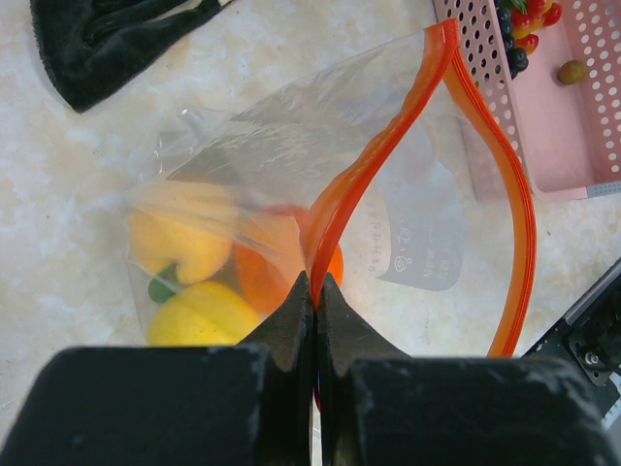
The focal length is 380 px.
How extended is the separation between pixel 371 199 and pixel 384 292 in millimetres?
94

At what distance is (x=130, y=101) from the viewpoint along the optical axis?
0.324 m

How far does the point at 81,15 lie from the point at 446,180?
368 mm

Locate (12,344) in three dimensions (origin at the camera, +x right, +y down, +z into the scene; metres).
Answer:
(-0.228, 0.083, 0.281)

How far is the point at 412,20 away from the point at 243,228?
0.306m

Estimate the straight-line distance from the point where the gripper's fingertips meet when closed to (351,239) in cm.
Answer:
22.3

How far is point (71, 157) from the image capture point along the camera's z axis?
1.005 feet

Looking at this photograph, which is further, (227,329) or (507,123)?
(507,123)

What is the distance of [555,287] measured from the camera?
1.425 feet

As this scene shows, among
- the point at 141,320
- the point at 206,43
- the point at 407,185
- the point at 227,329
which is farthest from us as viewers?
the point at 407,185

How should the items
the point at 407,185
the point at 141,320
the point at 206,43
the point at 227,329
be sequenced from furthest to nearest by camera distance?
the point at 407,185 > the point at 206,43 > the point at 141,320 > the point at 227,329

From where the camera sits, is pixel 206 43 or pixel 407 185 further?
pixel 407 185

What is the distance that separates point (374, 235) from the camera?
1.241 feet

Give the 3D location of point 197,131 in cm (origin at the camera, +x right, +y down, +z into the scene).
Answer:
(-10.5, -9.1, 33.8)

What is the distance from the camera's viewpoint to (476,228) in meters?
0.412

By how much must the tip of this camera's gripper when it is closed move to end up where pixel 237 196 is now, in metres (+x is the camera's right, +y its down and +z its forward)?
(-0.070, -0.052, 0.184)

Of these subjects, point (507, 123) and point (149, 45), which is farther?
point (507, 123)

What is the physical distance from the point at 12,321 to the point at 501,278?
453 mm

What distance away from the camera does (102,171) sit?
31.2cm

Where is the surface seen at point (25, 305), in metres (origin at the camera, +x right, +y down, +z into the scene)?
(-0.222, 0.055, 0.286)

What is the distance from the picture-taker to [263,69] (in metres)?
0.362

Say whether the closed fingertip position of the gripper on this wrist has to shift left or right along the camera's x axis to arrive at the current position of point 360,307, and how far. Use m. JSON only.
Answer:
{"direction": "right", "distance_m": 0.042}

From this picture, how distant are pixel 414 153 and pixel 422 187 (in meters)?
0.038

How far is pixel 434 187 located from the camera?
1.339ft

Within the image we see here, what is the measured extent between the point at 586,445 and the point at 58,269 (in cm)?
34.7

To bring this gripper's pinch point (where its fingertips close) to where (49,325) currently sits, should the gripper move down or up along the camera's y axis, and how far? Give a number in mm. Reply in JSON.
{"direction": "down", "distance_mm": 52}

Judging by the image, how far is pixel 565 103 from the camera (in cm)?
46.7
